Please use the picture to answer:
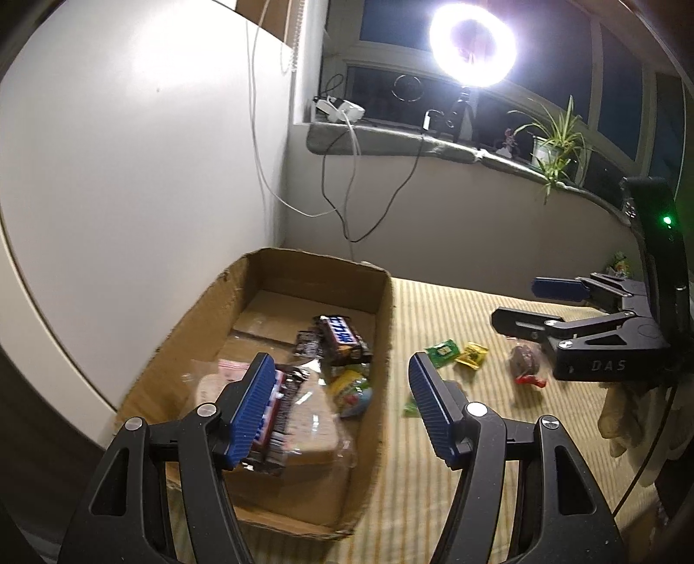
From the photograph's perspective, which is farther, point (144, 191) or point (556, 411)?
point (556, 411)

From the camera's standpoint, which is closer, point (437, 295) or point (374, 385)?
point (374, 385)

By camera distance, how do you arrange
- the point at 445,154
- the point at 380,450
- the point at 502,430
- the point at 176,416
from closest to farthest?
the point at 502,430 < the point at 380,450 < the point at 176,416 < the point at 445,154

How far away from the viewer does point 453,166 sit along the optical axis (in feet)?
1.862

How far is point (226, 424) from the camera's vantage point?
6.6 cm

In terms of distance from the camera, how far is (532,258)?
0.679 meters

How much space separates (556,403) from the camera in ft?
0.723

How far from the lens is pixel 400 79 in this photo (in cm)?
104.1

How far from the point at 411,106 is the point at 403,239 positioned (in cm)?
94.7

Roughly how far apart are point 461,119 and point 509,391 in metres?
0.736

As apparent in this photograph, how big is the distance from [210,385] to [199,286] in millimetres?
194

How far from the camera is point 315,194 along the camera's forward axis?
0.645m

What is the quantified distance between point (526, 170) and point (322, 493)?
2.594 ft

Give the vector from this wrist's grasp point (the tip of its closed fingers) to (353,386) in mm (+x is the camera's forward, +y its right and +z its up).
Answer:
(81, 10, -47)

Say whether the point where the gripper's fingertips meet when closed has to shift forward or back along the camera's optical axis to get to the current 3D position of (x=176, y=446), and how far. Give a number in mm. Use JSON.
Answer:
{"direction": "back", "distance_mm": 73}

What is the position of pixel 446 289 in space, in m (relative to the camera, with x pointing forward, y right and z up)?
(0.380, 0.157, -0.002)

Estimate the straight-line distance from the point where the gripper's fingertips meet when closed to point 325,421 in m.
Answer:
0.073

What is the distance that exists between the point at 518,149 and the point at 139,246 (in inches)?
60.78

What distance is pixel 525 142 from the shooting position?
0.995m

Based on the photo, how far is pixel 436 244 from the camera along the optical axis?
2.274 ft

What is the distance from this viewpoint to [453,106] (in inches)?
23.29

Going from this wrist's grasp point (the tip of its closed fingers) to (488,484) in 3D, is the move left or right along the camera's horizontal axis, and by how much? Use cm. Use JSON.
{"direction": "right", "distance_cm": 3.3}

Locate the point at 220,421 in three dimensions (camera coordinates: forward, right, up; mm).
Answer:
(67, -37, -40)

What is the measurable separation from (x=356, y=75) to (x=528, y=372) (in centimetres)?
143.5

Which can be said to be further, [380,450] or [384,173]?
[384,173]

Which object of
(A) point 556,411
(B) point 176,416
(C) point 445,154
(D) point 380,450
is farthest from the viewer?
(C) point 445,154

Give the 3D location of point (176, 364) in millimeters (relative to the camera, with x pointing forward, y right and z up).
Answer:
(185, -139, -64)
